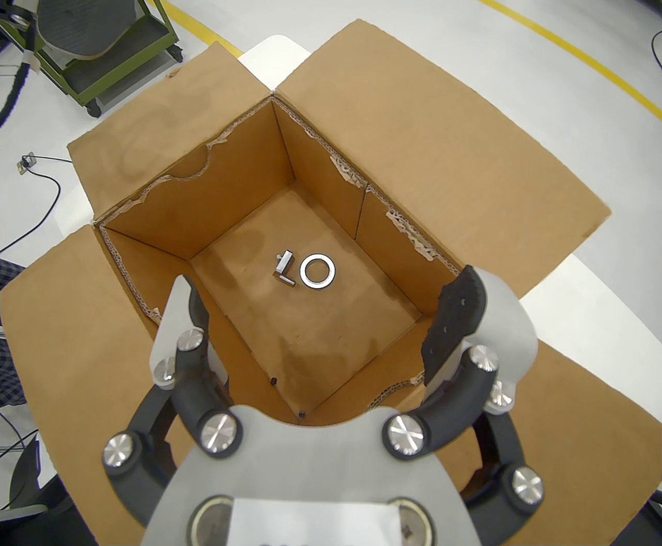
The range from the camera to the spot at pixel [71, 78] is 119.1cm.
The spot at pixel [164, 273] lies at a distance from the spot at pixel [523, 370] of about 33.8cm.
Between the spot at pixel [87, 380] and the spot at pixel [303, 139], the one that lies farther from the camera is the spot at pixel [303, 139].
